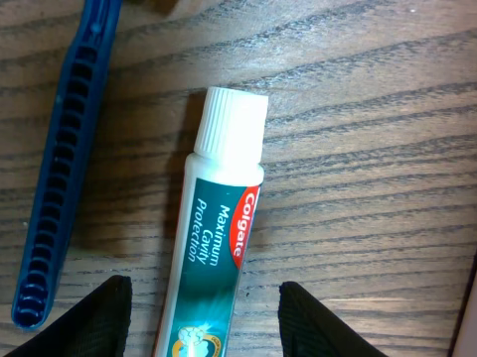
Lining the jaws up with the toothpaste tube requires a translation of 0.2 inches right and 1.0 inches up.
